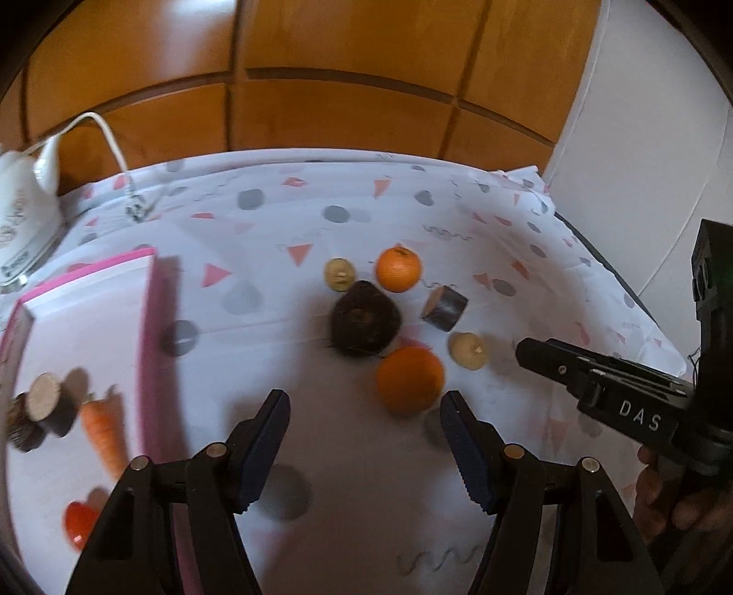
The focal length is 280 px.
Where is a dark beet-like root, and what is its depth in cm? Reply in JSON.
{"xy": [365, 319], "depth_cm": 18.0}
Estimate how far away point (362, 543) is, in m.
0.108
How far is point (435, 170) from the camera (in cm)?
47.6
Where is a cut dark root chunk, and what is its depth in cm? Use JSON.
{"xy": [444, 308], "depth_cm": 20.2}
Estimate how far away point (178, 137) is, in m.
0.281
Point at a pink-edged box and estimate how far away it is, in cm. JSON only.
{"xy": [154, 338], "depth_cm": 14.7}
